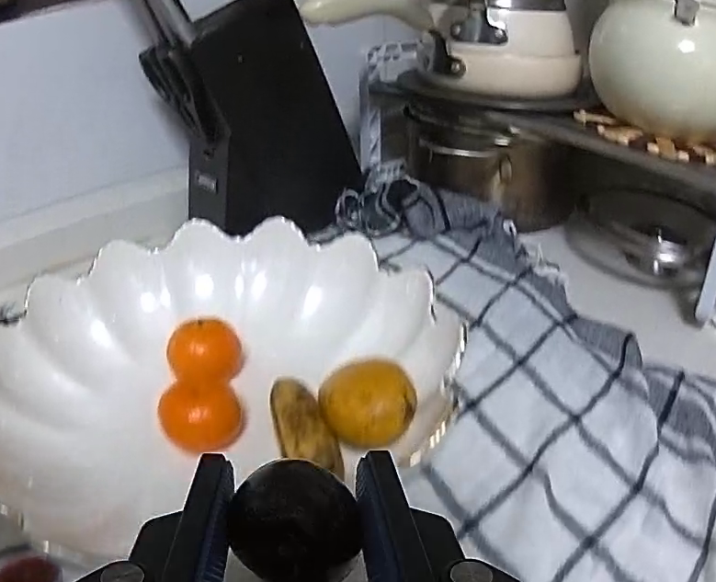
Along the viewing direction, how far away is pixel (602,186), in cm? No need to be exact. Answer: 56 cm
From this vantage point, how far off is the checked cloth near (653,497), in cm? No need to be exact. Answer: 27 cm
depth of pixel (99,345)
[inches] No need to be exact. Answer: 14 in
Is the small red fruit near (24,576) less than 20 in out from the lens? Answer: yep
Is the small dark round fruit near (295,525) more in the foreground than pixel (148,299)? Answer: yep
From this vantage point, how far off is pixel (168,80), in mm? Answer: 434 mm
